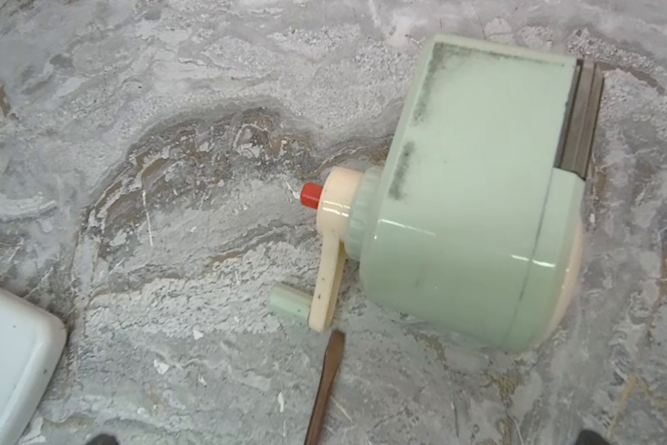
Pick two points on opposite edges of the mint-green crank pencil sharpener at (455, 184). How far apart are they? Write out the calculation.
Actual size ≈ 8.9 cm
Opposite edges: (438, 327), (473, 40)
Size in the image = sqrt((473 - 438)^2 + (327 - 40)^2) = 289 px
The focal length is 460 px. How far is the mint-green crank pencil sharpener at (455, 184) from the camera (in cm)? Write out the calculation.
Depth = focal length * actual size / size in the image = 460 * 8.9 / 289 = 14.2 cm
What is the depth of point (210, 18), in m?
0.25
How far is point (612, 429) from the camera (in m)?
0.16
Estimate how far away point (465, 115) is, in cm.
14.6
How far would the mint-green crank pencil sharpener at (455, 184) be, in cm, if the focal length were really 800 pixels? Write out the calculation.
Depth = focal length * actual size / size in the image = 800 * 8.9 / 289 = 24.6 cm
